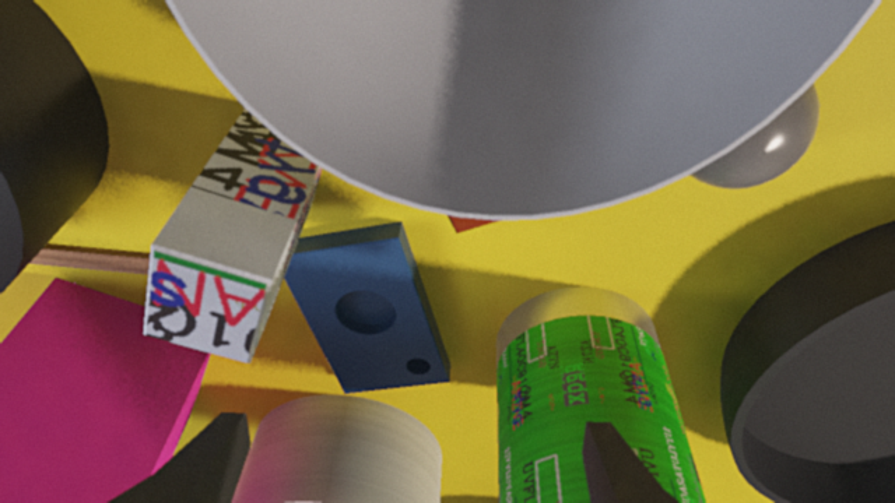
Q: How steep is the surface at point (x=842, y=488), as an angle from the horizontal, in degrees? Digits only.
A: 83
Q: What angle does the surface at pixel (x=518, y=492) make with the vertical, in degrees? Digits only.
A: 0
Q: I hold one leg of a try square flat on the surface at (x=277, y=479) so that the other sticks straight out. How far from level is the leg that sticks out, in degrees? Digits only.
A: 0
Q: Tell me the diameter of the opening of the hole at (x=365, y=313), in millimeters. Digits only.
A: 23
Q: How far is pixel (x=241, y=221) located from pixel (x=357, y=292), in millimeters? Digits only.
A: 86
